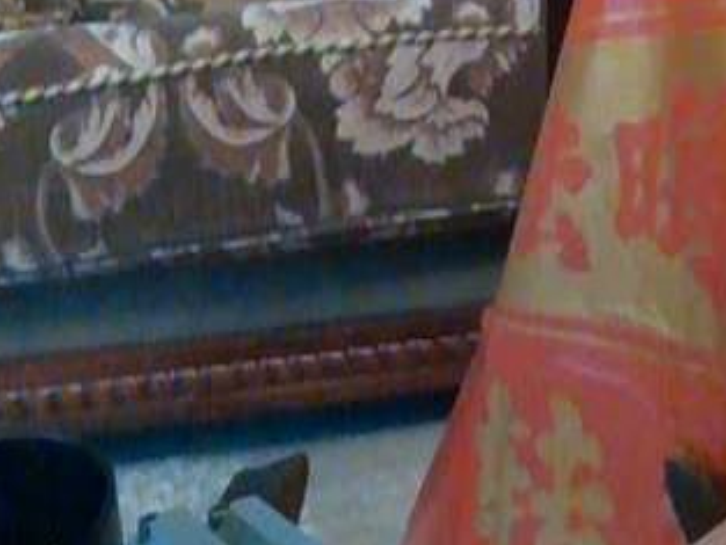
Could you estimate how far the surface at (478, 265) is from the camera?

102.7 centimetres

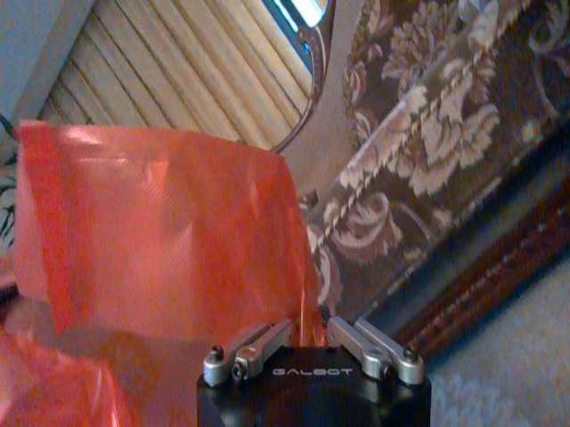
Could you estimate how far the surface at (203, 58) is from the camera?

216.8 centimetres

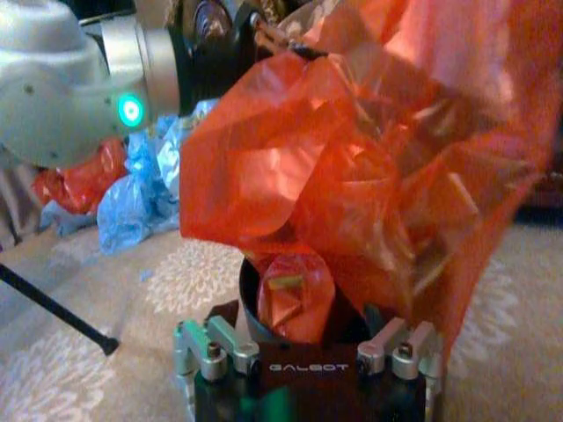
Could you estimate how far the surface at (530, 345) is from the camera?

47.9 centimetres

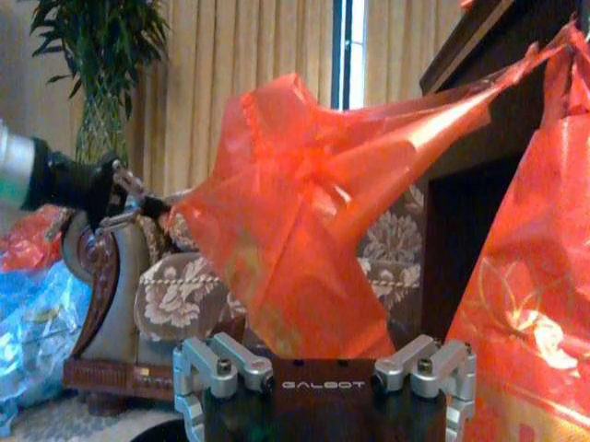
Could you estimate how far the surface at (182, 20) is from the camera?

248.8 centimetres

